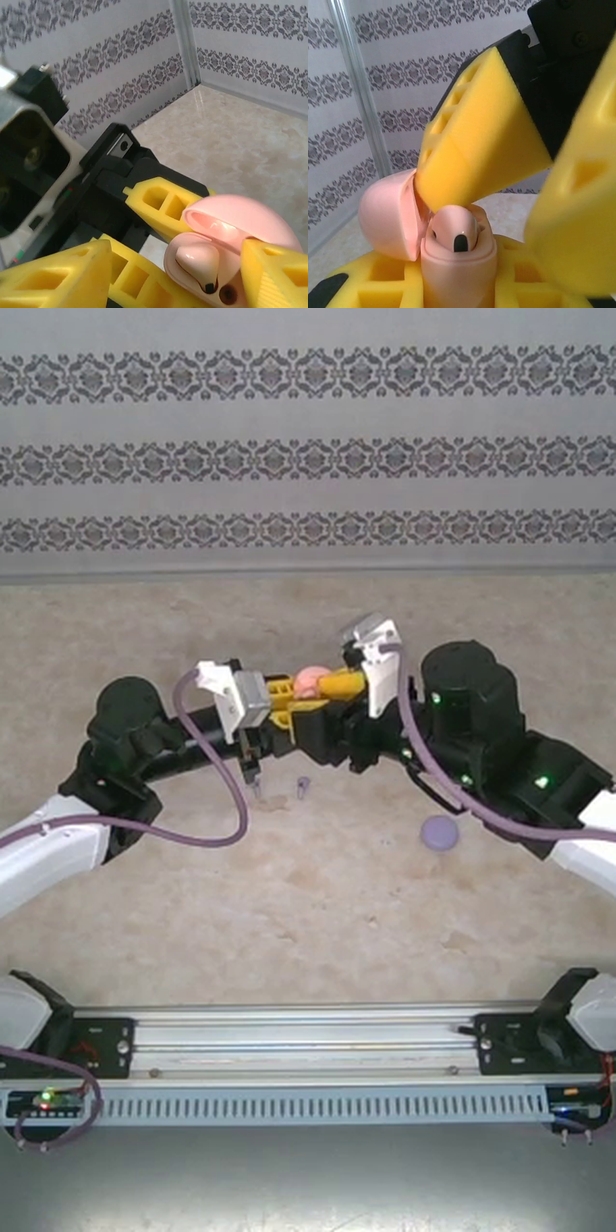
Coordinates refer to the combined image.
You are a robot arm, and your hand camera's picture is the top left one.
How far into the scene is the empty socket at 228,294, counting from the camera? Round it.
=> 9 cm
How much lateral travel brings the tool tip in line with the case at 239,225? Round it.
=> 2 cm right
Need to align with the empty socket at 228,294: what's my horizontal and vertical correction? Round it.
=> 2 cm right, 1 cm down
